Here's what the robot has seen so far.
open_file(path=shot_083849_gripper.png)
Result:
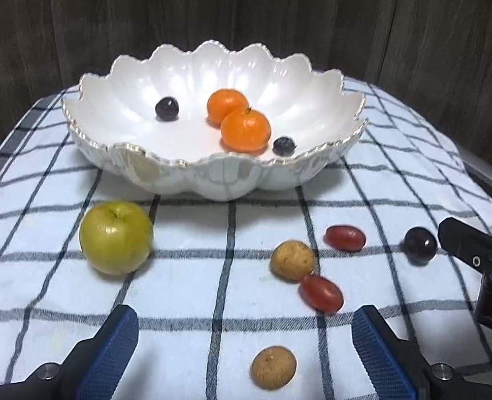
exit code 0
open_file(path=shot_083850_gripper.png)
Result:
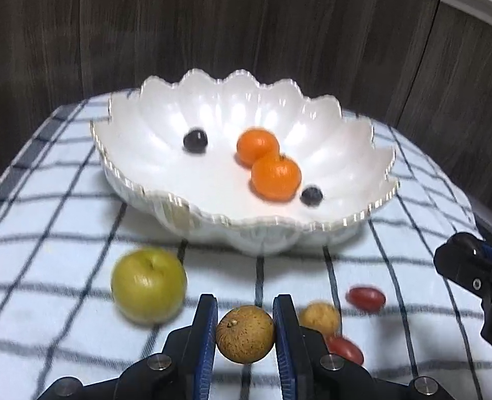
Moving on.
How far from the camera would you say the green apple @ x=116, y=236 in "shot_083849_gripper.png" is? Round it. Its depth is about 17 centimetres.
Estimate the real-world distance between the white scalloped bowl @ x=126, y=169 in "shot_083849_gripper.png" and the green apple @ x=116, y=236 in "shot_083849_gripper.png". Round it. That's roughly 5 centimetres.
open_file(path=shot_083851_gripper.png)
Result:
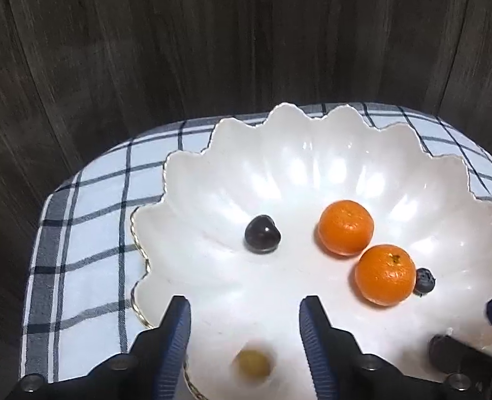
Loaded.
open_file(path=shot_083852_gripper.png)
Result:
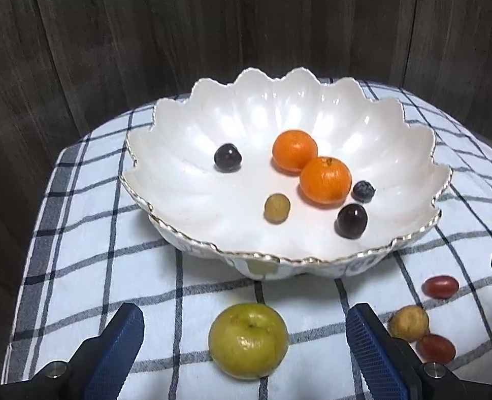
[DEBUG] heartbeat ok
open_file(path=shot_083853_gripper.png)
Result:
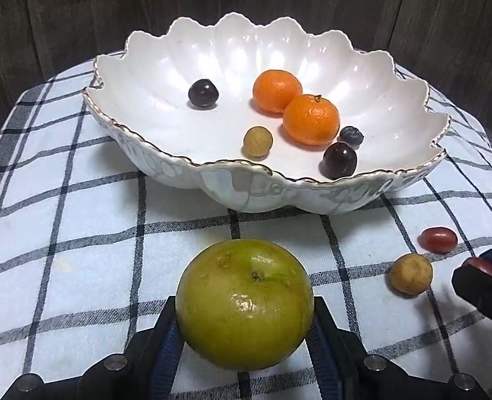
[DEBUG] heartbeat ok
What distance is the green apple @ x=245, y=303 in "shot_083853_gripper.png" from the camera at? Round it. 9 centimetres.
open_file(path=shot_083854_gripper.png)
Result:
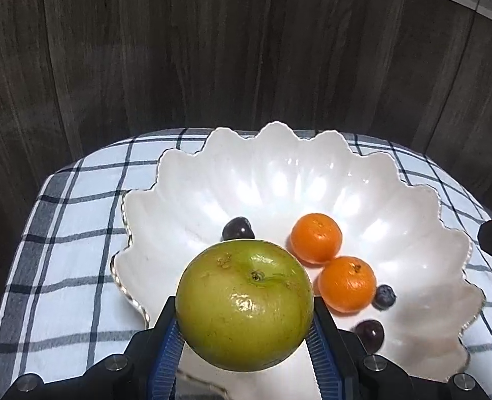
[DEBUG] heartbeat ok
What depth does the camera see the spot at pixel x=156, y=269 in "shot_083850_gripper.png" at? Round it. It's about 17 centimetres away.
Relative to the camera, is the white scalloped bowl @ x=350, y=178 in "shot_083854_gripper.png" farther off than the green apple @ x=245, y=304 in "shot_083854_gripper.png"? yep
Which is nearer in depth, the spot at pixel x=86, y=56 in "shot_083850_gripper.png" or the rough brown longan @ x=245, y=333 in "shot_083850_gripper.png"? The rough brown longan @ x=245, y=333 in "shot_083850_gripper.png", by the look of it.
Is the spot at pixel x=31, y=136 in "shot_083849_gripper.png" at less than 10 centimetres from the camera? nope
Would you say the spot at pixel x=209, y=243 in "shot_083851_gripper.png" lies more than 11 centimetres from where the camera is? yep
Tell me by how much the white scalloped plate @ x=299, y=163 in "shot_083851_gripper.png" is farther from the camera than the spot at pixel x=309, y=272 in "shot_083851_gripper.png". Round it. Approximately 6 centimetres.
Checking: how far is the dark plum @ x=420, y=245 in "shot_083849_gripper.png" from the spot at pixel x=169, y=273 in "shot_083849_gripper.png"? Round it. Just about 18 centimetres.
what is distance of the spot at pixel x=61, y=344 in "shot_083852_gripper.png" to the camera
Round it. 19 centimetres or so.
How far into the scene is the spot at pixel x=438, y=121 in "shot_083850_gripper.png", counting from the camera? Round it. Looks like 48 centimetres.
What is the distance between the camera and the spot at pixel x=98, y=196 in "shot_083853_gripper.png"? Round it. The depth is 20 centimetres.
